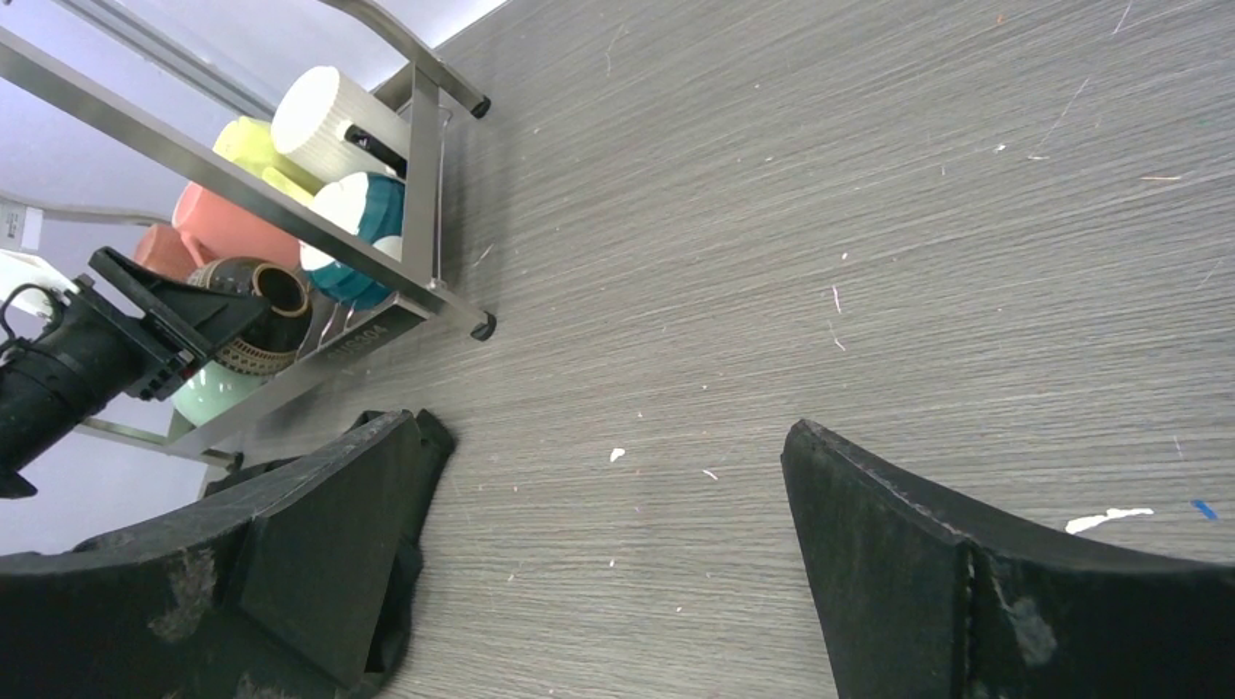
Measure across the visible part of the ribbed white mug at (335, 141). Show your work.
Real size ≈ 8.2 cm
Edge pixels: (313, 176), (368, 93)
Apparent size = √((368 − 313)² + (176 − 93)²) = 100 px
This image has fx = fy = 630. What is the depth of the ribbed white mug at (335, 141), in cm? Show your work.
Depth = focal length × real size ÷ apparent size = 630 × 8.2 ÷ 100 = 51.7 cm
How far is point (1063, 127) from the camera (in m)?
0.29
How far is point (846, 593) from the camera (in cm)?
11.2
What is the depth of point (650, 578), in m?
0.34
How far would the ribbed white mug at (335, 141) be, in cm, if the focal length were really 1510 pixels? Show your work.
Depth = focal length × real size ÷ apparent size = 1510 × 8.2 ÷ 100 = 123.8 cm
